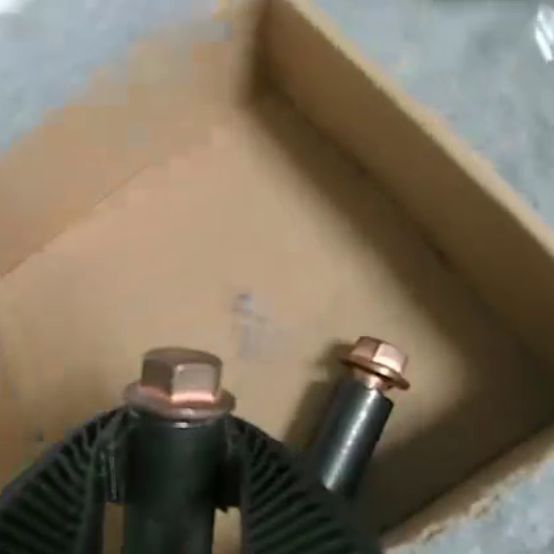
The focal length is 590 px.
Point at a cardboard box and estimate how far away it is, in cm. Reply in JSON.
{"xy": [244, 200], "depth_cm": 21.7}
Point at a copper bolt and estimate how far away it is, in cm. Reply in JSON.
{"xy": [376, 361], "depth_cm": 16.3}
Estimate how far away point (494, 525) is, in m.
0.160
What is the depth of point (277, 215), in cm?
21.1
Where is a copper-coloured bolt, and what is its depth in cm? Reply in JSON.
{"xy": [177, 387], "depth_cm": 11.3}
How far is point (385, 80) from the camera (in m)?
0.158
